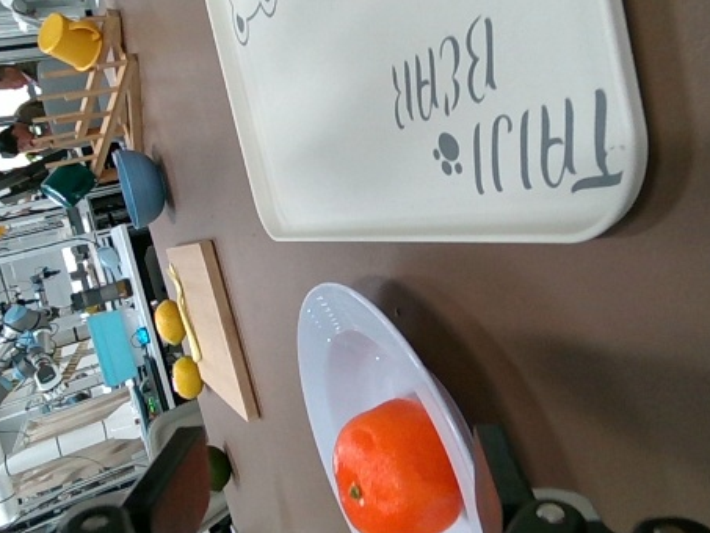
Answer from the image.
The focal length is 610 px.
(1) Give me the range from the camera to pixel [679, 38]. Give it in inches.
Solution: 6.2 in.
(2) Depth ordering question: pixel [196, 77] in front of pixel [419, 384] relative to the camera?
Solution: No.
(3) Work out whether pixel [190, 319] or pixel [677, 137] is the more distant one.
Solution: Pixel [190, 319].
(4) Quick one: depth of pixel [659, 199]? Give it in inches.
Solution: 7.1 in.
(5) Estimate depth: pixel [492, 314]. Give it in inches.
Solution: 10.8 in.
